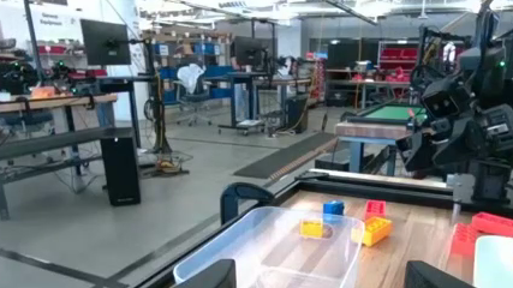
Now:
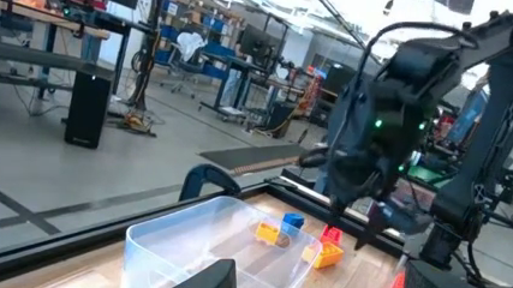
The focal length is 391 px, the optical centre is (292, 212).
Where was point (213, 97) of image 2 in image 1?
[228, 117]
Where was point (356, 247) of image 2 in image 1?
[404, 212]
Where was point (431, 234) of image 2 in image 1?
[478, 174]
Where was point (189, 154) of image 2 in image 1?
[224, 177]
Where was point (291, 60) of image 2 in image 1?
[288, 54]
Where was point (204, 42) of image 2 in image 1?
[203, 69]
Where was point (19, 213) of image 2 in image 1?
[95, 282]
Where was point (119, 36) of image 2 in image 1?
[126, 94]
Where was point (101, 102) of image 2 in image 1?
[130, 159]
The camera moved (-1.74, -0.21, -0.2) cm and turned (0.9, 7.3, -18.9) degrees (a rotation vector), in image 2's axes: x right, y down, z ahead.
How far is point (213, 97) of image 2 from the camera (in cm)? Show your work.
Match in image 1: (228, 117)
Lens distortion: small
Corrected for the turn = (228, 117) rotated by (-0.9, -7.3, 18.9) degrees = (211, 97)
Parallax in x = 211 − 213 = -2 px, too small to triangulate
Depth by eye ≈ 502.8 cm
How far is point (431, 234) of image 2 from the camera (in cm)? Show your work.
Match in image 1: (478, 174)
Lens distortion: small
Corrected for the turn = (478, 174) rotated by (-0.9, -7.3, 18.9) degrees = (422, 233)
Parallax in x = 422 − 431 = -9 px, too small to triangulate
Depth by eye ≈ 74.3 cm
